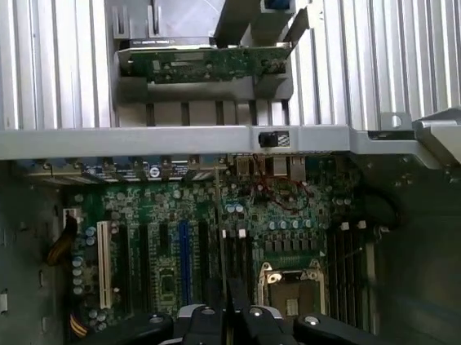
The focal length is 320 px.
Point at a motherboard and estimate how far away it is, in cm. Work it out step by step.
Position in the image: (251, 223)
Edges: (73, 249), (326, 232)
Size in pixels = sqrt((326 - 73)**2 + (249 - 232)**2) = 254 px
Actual size ~ 27.6 cm
Depth = focal length * actual size / size in pixels = 320 * 27.6 / 254 = 34.8 cm
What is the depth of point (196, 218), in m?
0.346
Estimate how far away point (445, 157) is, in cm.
22.7
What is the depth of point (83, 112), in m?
0.352
